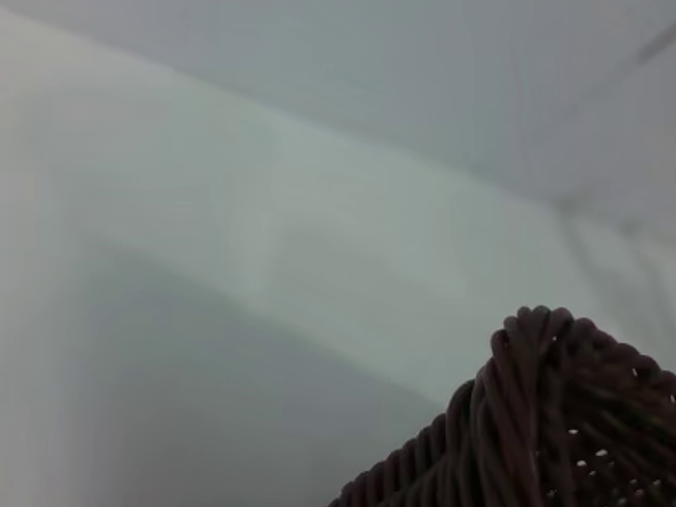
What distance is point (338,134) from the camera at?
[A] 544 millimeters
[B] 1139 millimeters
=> [A] 544 millimeters
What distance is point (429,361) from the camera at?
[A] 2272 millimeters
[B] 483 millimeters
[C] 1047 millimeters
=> [B] 483 millimeters
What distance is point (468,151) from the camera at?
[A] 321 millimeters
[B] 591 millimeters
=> [B] 591 millimeters
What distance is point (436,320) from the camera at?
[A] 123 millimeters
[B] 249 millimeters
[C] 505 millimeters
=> [C] 505 millimeters
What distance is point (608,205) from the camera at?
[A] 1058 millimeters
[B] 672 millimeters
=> [B] 672 millimeters
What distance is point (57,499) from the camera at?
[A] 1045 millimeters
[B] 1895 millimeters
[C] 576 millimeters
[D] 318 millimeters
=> [D] 318 millimeters
